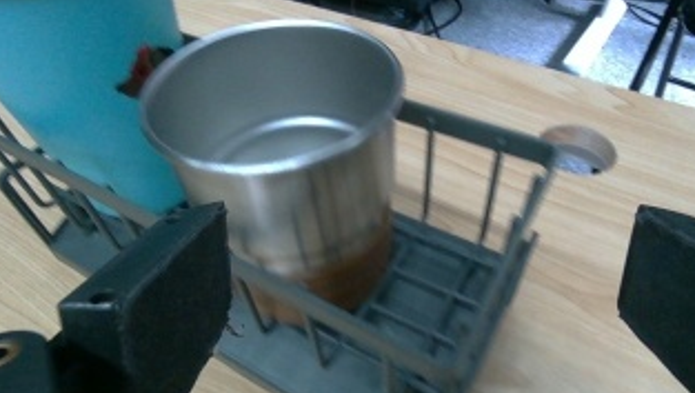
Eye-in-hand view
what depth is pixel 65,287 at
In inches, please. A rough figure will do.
From the viewpoint of this photo, pixel 65,287 is 10 inches away.
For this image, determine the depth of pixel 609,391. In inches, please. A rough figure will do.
Pixel 609,391 sits 8 inches from the camera.
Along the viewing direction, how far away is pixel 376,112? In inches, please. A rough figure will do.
Measured from the camera, pixel 376,112 is 7 inches away.
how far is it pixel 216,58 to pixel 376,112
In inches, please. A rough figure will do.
Measured in 3D, the distance from pixel 216,58 to pixel 376,112 is 2 inches.
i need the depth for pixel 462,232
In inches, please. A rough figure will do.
Judging by eye, pixel 462,232 is 11 inches from the camera.
